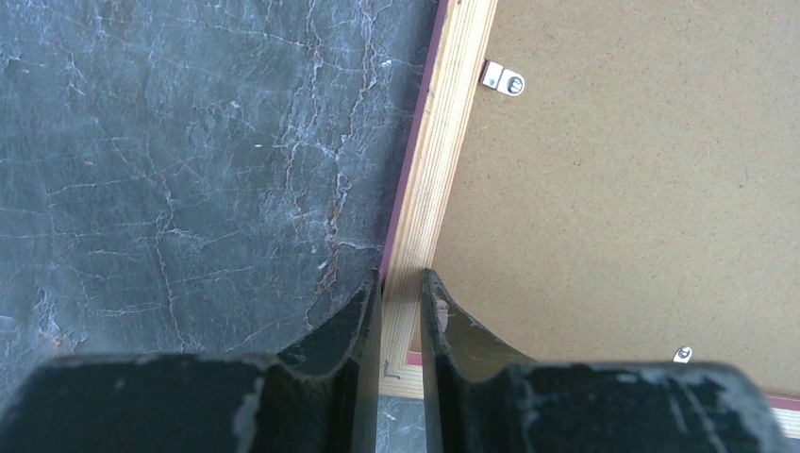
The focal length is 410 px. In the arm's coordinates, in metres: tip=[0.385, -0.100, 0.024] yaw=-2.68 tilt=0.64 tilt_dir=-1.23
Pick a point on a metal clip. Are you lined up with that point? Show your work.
Metal clip: at (501, 79)
Where the gripper would land, going straight down: (401, 278)
Offset right in the picture ≈ 0.036 m
Offset up in the picture ≈ 0.069 m
Picture right, in the arm's axes = (cos(yaw), sin(yaw)) = (cos(-2.68), sin(-2.68)) = (-0.895, -0.445)
Picture up, in the arm's axes = (-sin(yaw), cos(yaw)) = (0.445, -0.895)
Move = offset right × picture right + offset up × picture up = 0.036 × (-0.895, -0.445) + 0.069 × (0.445, -0.895) = (-0.002, -0.078) m
Goal = tip + move = (0.385, -0.100) + (-0.002, -0.078) = (0.383, -0.178) m
Length of the move = √((-0.002)² + (-0.078)²) = 0.078 m
Lined up (within 0.02 m)? 0.078 ≥ 0.02, so no
